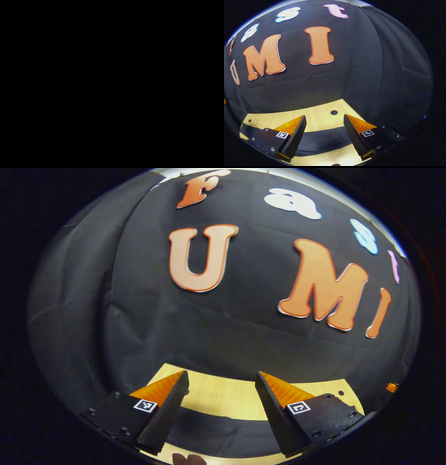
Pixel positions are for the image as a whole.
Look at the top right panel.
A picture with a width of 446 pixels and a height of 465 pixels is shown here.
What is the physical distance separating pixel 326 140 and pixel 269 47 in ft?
2.330

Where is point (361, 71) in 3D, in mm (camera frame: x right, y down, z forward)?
(240, -119, 627)

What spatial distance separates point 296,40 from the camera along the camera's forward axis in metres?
0.356

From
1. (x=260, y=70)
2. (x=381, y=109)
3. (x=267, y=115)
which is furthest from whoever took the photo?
(x=381, y=109)

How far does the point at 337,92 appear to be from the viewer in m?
0.642

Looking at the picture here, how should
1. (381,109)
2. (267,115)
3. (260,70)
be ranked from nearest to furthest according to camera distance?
(260,70), (267,115), (381,109)

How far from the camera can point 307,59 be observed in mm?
436

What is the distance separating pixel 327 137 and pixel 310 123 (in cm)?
16.2

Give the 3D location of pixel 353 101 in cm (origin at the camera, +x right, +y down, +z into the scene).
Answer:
(20.0, 22.8, 76.6)

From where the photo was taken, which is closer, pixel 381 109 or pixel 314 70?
pixel 314 70

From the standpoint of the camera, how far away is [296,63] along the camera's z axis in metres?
0.415

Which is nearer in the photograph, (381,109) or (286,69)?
(286,69)

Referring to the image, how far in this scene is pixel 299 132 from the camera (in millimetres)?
79

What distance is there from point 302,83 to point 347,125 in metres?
0.454

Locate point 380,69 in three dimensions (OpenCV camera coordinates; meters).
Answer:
(0.406, -0.129, 0.557)

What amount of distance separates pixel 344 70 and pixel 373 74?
0.269 meters

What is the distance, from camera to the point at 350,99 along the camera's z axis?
0.748m

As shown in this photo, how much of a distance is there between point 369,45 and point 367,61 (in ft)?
0.529

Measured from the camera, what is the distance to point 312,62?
1.485ft

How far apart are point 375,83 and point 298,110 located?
725 millimetres

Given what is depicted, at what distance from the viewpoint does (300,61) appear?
42.0cm

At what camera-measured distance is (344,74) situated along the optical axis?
0.597m
